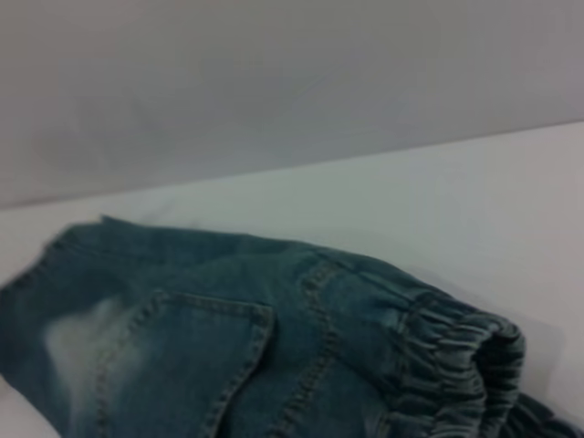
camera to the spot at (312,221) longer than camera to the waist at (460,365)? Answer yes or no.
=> yes
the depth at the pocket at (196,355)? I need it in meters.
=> I'd say 0.338m.
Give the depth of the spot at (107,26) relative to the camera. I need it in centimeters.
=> It's roughly 40.8cm from the lens.
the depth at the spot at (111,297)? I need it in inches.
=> Roughly 17.0in.
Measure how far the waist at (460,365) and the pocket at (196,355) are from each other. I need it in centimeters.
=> I'd say 16.5cm.
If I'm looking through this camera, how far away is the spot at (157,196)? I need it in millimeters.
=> It's roughly 591mm from the lens.
